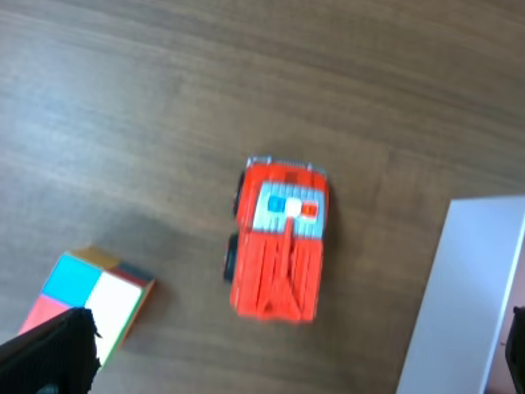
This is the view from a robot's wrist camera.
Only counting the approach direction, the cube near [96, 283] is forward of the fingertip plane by 0.119 m.
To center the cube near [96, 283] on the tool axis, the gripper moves 0.116 m to the left and 0.087 m down.
